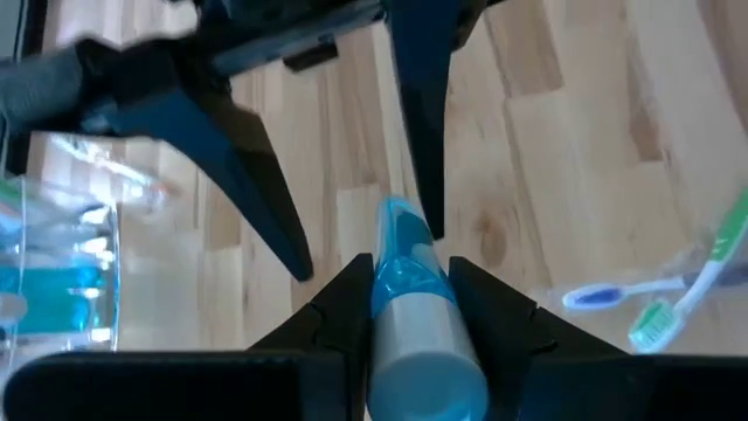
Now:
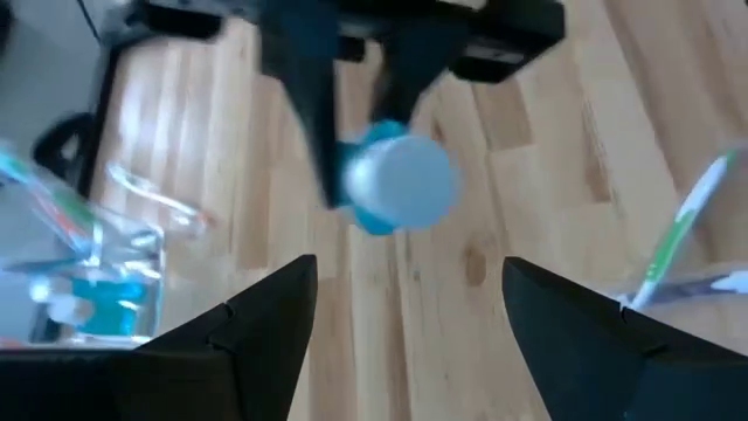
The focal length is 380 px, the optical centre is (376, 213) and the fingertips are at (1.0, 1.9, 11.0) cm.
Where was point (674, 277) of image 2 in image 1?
[744, 257]
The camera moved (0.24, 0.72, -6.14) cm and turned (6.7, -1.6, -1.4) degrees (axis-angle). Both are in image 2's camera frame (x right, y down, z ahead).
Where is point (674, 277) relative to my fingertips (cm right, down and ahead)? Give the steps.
Same point in image 1: (744, 257)
Lens distortion: small
Corrected for the turn = (744, 257) rotated by (-6.7, 1.6, 1.4) degrees = (772, 314)
Shift in x = 772 - 674 = 98 px
Pixels from centre = 772 - 376 = 396 px
Depth = (focal length * move right - pixels from centre * move ahead) / shift = (380 * 0.24 - 396 * (-6.14)) / 98 = (91.2 - (-2431.44)) / 98 = 2522.64 / 98 = 25.7 cm
Right of the camera ~ 20.5 cm
Down from the camera ~ 4.4 cm
From the fingertips = (right, down, depth) - fingertips = (20.5, 4.4, 25.7) - (1.0, 1.9, 11.0) = (19.5, 2.5, 14.7) cm
Is that point where the fingertips would close? no
